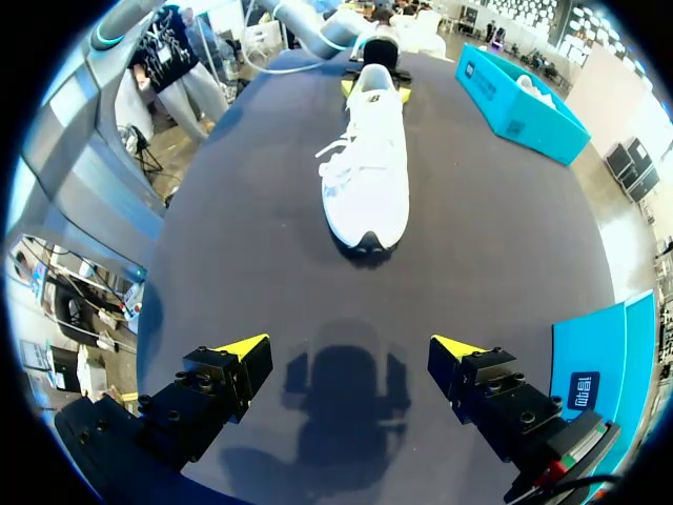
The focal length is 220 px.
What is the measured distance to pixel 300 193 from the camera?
11.52 inches

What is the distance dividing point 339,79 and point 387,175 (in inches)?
17.50

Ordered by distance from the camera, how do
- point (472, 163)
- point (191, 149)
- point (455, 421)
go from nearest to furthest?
point (455, 421) → point (472, 163) → point (191, 149)

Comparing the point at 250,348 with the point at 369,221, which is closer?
the point at 250,348

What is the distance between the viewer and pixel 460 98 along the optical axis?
421 millimetres

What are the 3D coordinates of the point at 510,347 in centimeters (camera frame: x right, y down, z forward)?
(20.6, 11.5, 21.5)

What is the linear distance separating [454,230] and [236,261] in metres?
0.29

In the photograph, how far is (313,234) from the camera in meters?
0.27

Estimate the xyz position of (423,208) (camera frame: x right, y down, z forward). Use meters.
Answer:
(0.098, -0.068, 0.284)

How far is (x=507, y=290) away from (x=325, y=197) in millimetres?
262

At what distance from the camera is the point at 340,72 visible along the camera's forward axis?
1.496 feet

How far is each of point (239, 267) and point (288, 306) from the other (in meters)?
0.08

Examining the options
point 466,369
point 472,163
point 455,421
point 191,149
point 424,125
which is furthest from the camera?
point 191,149

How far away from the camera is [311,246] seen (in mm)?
263

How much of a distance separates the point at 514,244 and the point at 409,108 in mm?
339

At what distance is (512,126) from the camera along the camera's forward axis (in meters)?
0.33

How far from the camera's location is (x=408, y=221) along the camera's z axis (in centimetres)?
27.7

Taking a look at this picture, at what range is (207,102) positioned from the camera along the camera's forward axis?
1028mm

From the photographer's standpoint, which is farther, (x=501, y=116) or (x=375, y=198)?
(x=501, y=116)

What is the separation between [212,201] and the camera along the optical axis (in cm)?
29.1

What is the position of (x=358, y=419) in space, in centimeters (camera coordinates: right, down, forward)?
(0.7, 17.3, 19.3)

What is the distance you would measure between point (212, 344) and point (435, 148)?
1.468 ft
